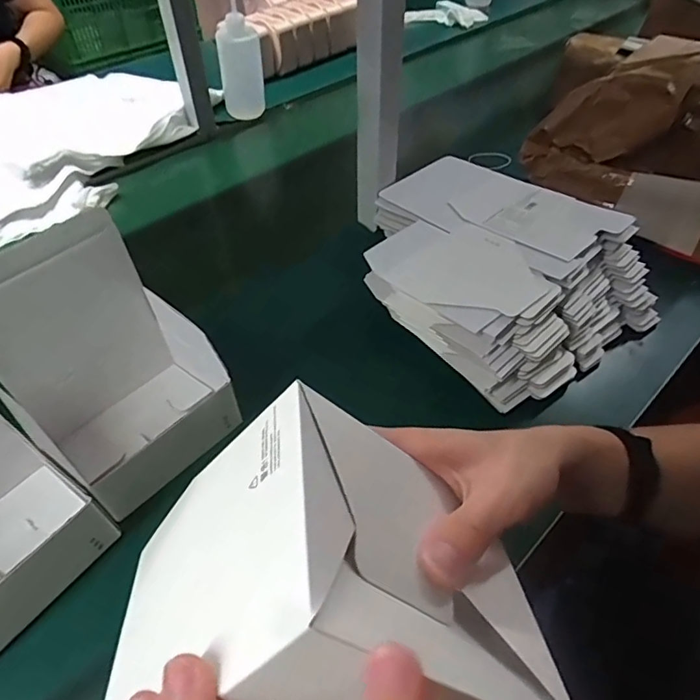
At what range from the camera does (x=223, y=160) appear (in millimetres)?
1010

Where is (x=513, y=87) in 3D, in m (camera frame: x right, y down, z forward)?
(0.345, -0.553, 1.075)

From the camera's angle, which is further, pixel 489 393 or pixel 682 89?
pixel 682 89

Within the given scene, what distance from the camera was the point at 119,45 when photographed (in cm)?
239.6

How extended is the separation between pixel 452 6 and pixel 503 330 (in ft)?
4.276

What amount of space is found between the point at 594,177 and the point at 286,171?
1.723 ft

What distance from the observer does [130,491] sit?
0.456 metres

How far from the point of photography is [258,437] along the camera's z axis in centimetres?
22.5

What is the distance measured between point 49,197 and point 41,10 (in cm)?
74.4

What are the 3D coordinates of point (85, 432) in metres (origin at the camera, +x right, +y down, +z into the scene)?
(-0.257, 0.080, 0.497)

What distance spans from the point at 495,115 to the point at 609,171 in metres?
0.476

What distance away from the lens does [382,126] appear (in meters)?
0.620

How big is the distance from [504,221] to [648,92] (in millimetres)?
278

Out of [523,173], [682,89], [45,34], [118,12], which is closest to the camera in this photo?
[682,89]

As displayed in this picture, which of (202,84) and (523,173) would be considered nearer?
(523,173)

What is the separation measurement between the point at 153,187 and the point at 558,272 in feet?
2.366

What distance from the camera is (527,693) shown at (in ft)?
0.674

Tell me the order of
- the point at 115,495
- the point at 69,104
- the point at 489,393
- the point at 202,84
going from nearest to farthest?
the point at 115,495 < the point at 489,393 < the point at 202,84 < the point at 69,104

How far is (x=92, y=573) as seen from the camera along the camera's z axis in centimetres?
43.5

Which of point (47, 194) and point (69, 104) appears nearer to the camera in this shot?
point (47, 194)

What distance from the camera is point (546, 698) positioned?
206 millimetres

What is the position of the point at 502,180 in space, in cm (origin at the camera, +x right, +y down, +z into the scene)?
(19.6, -21.7, 65.4)

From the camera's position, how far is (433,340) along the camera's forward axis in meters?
0.534
